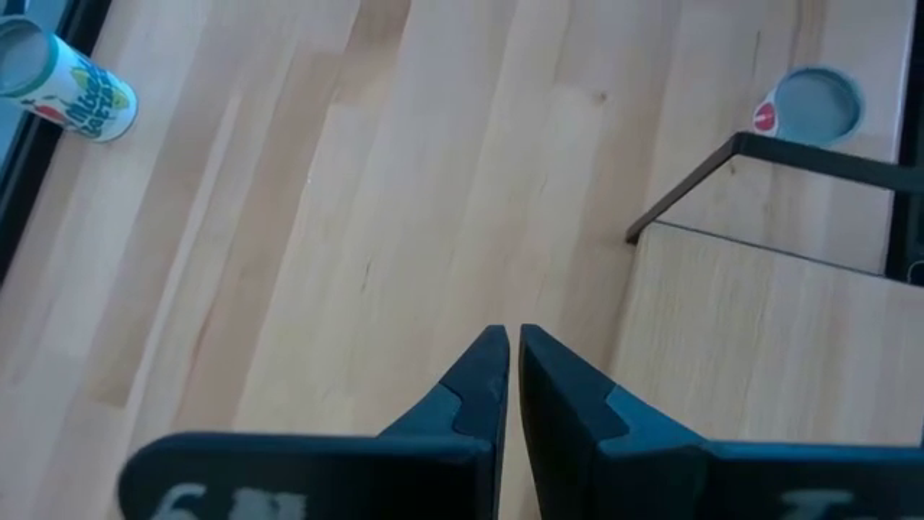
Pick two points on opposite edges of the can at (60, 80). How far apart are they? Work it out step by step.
Physical size ~ 5.8 cm
Edges: (40, 116), (76, 52)
Size in the image = sqrt((76 - 40)**2 + (116 - 52)**2) = 73 px
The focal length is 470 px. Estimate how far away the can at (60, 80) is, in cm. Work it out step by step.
Distance = focal length * physical size / size in the image = 470 * 5.8 / 73 = 37.3 cm
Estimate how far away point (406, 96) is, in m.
0.410
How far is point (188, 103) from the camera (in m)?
0.423
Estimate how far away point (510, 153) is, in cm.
39.4
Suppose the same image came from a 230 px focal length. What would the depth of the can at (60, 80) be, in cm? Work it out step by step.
Distance = focal length * physical size / size in the image = 230 * 5.8 / 73 = 18.3 cm
